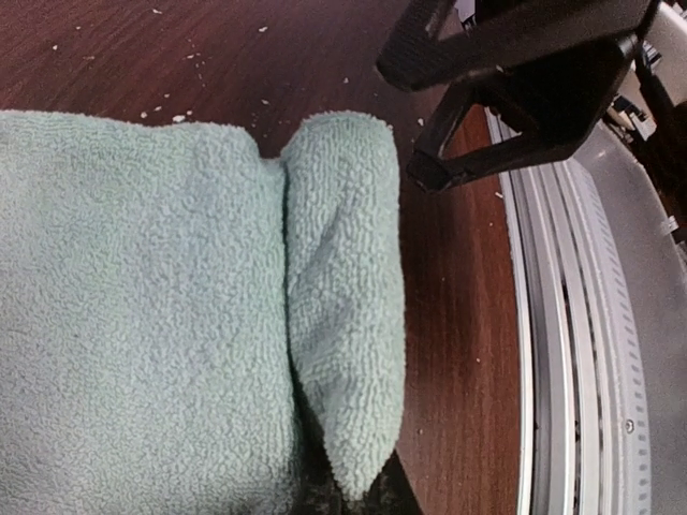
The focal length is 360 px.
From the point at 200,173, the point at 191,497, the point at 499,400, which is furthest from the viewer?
the point at 499,400

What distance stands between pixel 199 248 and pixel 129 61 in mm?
122

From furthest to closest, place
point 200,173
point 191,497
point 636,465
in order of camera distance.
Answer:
point 636,465, point 200,173, point 191,497

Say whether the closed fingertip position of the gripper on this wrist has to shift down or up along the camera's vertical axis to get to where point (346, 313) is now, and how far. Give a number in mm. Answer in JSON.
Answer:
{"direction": "up", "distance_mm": 42}

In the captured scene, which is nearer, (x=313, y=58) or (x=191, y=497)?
(x=191, y=497)

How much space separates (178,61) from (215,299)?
0.135 meters

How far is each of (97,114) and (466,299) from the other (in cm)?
18.2

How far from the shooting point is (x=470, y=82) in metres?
0.144

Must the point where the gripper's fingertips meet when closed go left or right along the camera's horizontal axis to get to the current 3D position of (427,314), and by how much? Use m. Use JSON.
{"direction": "right", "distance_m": 0.030}

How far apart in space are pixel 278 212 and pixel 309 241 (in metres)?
0.015

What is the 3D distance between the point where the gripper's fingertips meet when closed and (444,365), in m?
0.060

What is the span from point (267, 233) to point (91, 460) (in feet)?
0.261

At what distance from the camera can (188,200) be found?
0.097m

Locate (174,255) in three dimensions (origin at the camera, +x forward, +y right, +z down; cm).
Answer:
(9.1, -4.9, -0.3)

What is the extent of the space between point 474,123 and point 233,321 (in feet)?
0.781

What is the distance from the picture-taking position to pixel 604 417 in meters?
0.175

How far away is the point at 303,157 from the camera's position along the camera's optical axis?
0.104 metres

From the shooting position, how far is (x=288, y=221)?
10.1cm

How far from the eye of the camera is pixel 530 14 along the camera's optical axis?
0.216 ft

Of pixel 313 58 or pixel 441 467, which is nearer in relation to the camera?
pixel 441 467

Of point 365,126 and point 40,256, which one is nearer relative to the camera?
point 40,256

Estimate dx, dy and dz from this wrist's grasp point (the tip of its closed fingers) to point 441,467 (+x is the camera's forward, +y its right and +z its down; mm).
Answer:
(25, 32, 21)

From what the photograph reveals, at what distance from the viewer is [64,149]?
0.086m

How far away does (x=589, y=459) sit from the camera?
6.08 inches

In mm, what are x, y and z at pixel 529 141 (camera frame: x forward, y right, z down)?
(133, 74, -53)

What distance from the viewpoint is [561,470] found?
0.144 metres

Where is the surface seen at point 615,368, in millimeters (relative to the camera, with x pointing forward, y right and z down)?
(198, 181, 69)
